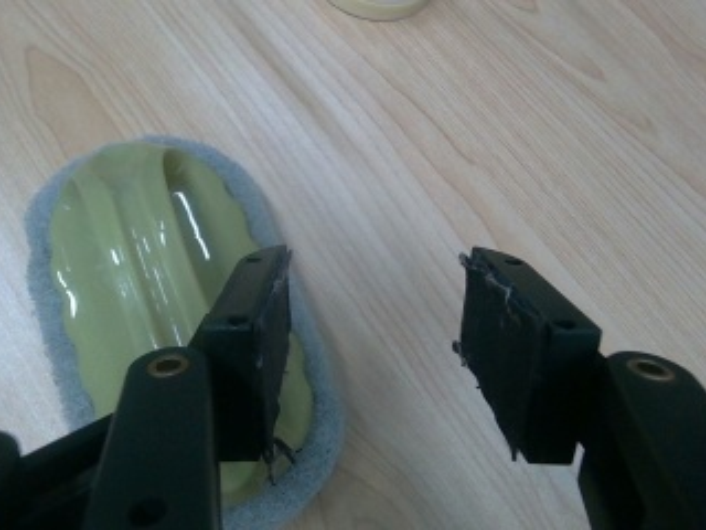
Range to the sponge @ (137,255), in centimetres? 12.9
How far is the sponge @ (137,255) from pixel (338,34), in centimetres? 15.3
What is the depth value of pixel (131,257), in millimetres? 129
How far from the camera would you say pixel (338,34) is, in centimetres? 22.5
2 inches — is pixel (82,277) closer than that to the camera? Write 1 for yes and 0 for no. 0
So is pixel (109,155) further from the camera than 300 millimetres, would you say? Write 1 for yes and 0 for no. 0
